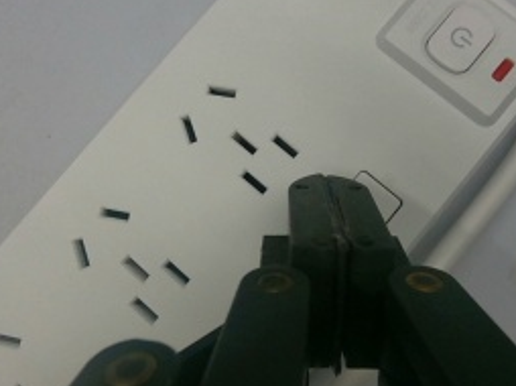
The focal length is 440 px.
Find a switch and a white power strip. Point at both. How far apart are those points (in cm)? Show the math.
Switch: pixel (462, 39), depth ≈ 11.7 cm
White power strip: pixel (360, 66), depth ≈ 12.0 cm
Offset across the image ≈ 2.7 cm
Depth offset = 12.0 - 11.7 = 0.3 cm
Distance = √(offset across the image² + depth offset²) = √(2.7² + 0.3²) = 2.7 cm
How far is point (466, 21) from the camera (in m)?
0.117
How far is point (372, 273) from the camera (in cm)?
7.4
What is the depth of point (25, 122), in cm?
15.3
